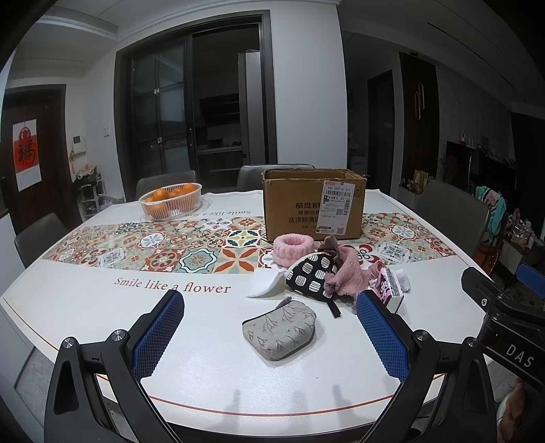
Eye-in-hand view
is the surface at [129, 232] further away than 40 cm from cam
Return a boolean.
True
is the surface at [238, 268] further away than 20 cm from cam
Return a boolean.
True
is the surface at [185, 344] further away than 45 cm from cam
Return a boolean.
False
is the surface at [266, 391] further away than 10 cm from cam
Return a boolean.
True
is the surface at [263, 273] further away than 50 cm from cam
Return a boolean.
False
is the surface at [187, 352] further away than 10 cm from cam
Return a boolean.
True
